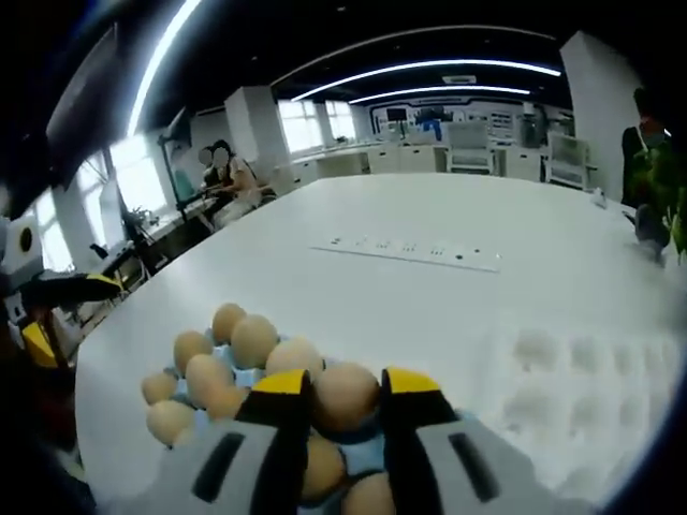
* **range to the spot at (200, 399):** 11.7 cm
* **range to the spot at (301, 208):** 62.7 cm
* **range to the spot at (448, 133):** 178.1 cm
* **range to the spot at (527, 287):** 19.7 cm
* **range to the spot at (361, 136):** 613.4 cm
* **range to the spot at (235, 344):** 15.6 cm
